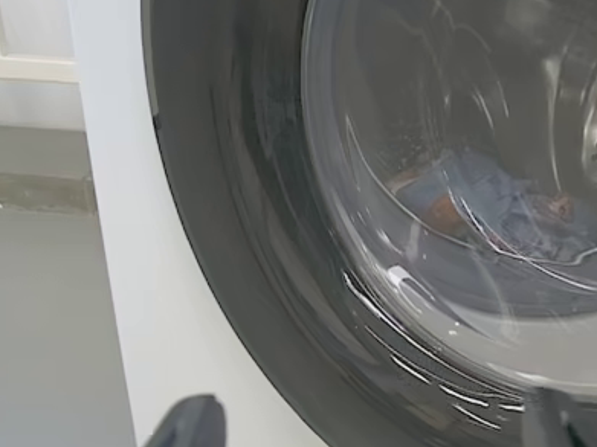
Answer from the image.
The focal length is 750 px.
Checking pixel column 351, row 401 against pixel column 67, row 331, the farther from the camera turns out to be pixel column 67, row 331.
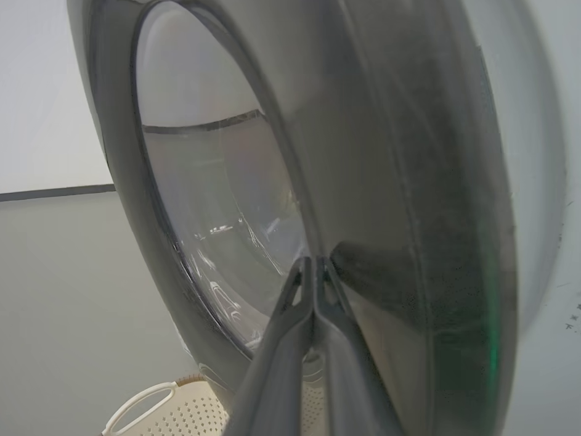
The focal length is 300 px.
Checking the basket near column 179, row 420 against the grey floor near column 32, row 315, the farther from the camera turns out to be the grey floor.
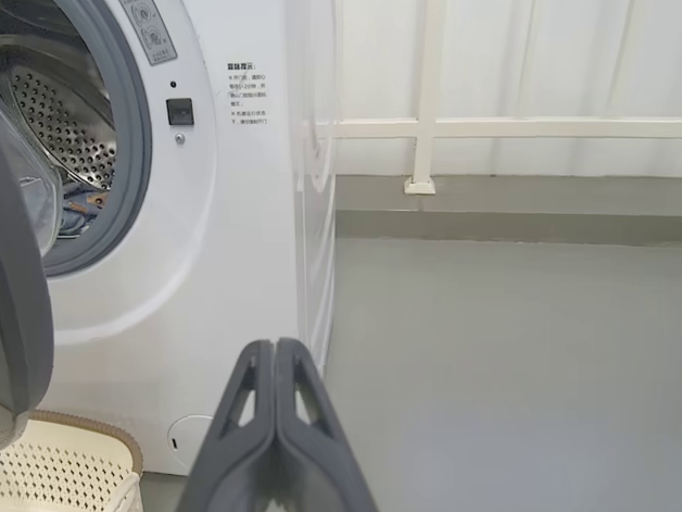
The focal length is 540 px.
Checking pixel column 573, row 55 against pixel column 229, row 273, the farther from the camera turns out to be pixel column 573, row 55.
